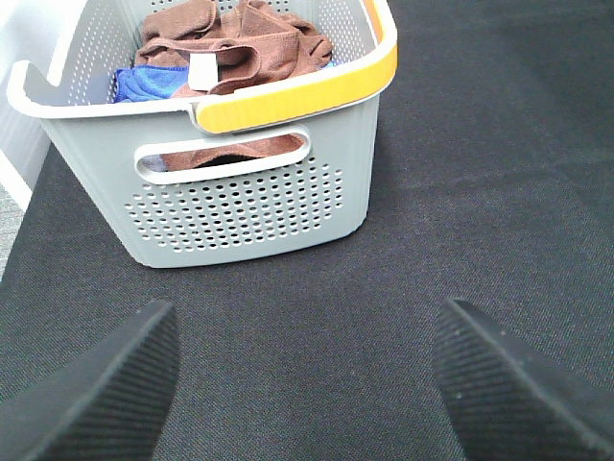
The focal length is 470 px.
(1) What's the left-right and up-down distance between where the gripper is pointing and the towel seen at (251,46) in centimetres? Roughly is fine. Spell it out.
Solution: Left five centimetres, up six centimetres
(2) How much do the fingers need to go left or right to get in line with the blue cloth seen at (146,83) in centimetres? Roughly is fine. Spell it out.
Solution: Left sixteen centimetres
(3) Does pointing the jaws straight at the blue cloth seen at (146,83) require an upward or a downward shift in the gripper camera image?
Solution: Up
(4) hmm, the grey basket seen at (251,206)... left of my hand or right?
Solution: Left
